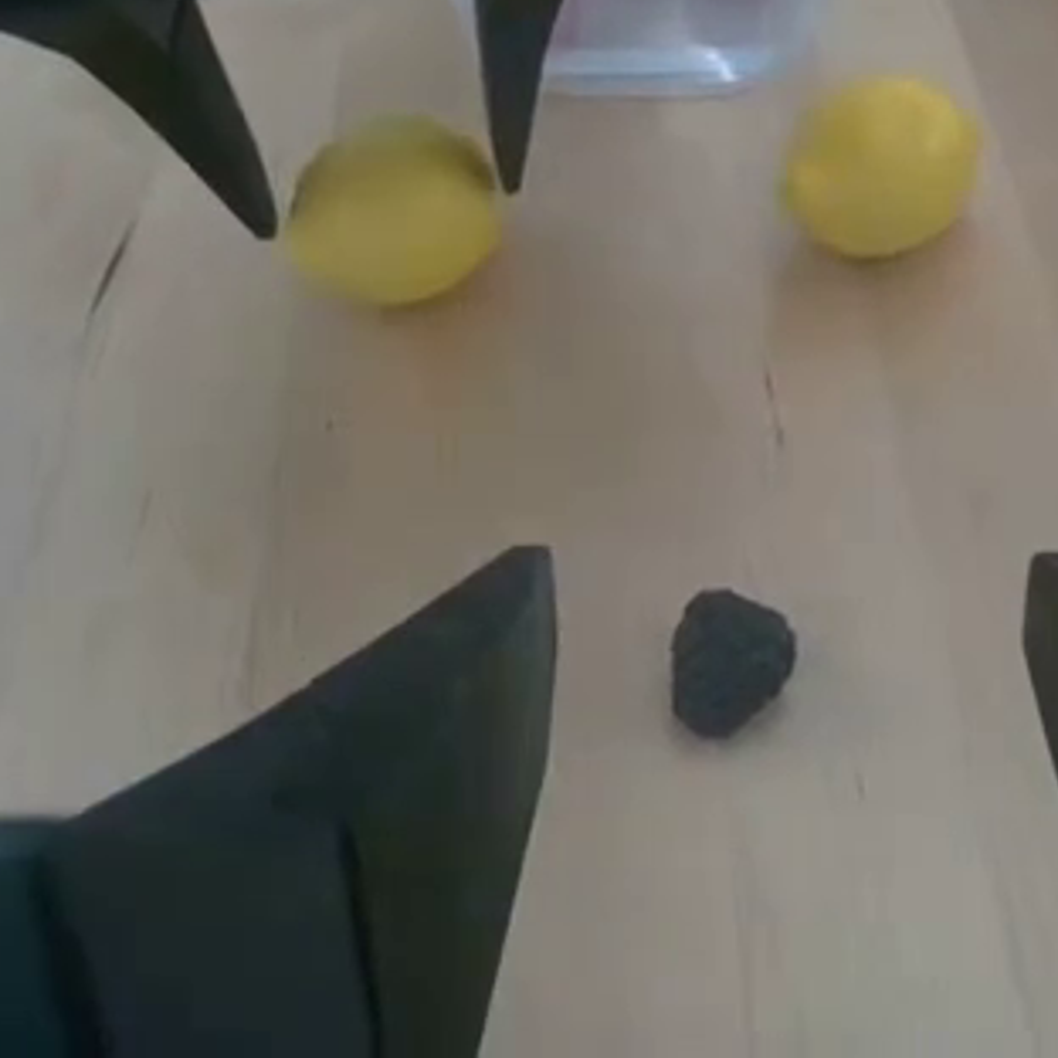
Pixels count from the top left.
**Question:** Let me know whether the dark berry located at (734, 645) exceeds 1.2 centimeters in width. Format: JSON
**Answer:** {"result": true}

